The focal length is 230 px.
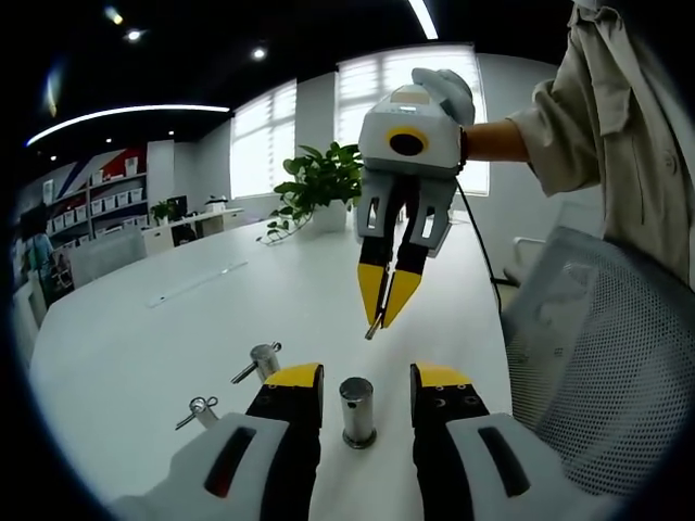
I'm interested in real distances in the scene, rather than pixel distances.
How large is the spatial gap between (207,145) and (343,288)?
535.1 centimetres

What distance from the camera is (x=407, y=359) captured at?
0.229 m

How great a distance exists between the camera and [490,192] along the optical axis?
199.5cm

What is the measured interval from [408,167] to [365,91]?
2815 millimetres

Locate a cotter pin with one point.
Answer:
(369, 334)

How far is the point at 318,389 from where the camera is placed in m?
0.089

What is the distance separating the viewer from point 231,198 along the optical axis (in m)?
3.620

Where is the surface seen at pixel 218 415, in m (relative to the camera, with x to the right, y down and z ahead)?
(-0.129, 0.135, 0.143)

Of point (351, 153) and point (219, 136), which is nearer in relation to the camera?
point (351, 153)

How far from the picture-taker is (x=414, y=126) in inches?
4.74

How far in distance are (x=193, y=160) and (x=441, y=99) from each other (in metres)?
6.149

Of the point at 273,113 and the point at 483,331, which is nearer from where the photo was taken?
the point at 483,331

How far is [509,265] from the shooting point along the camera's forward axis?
1.344 metres

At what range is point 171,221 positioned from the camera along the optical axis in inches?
93.41

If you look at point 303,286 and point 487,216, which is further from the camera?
point 487,216

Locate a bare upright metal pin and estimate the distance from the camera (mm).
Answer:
[358, 417], 118 mm

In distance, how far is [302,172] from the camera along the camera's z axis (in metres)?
0.842

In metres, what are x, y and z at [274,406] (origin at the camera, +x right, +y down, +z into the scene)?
(-0.032, 0.052, 0.068)

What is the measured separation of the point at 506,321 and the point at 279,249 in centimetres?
61.7
